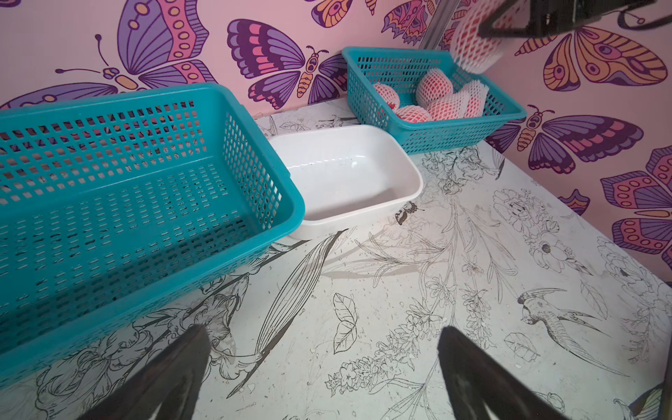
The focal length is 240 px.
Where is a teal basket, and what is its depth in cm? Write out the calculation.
Location: (395, 67)
Edge pixels: (348, 99), (519, 105)
Size in the image = √((519 - 348)² + (105 - 99)²) = 171 px
Physical size ≈ 37.6 cm
Distance = focal length · physical size / size in the image = 240 · 37.6 / 171 = 52.8 cm
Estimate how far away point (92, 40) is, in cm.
29.9
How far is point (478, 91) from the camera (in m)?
0.54
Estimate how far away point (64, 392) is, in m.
0.21
